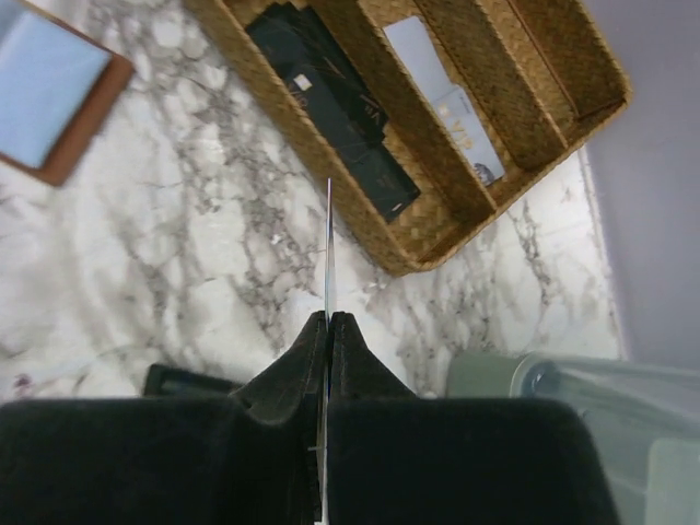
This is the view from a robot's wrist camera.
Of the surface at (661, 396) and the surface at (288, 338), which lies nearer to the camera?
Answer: The surface at (661, 396).
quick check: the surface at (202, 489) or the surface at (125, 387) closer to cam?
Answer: The surface at (202, 489).
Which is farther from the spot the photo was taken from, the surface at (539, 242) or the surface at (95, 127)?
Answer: The surface at (539, 242).
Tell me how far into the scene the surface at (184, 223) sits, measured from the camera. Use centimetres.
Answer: 31.7 centimeters.
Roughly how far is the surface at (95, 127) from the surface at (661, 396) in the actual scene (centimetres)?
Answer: 38.6 centimeters.
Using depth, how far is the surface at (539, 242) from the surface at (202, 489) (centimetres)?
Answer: 41.6 centimeters.
